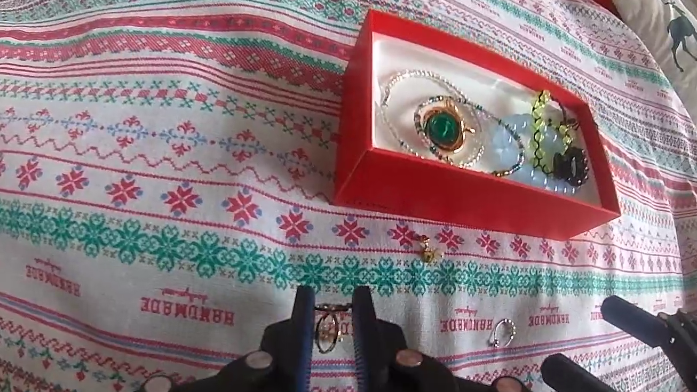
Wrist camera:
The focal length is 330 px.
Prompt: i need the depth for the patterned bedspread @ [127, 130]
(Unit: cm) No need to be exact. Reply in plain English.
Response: About 14cm from the camera.

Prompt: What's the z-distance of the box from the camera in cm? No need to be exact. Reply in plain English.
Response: About 14cm.

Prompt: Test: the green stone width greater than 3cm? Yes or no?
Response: no

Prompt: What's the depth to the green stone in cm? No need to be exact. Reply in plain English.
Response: Maybe 14cm.

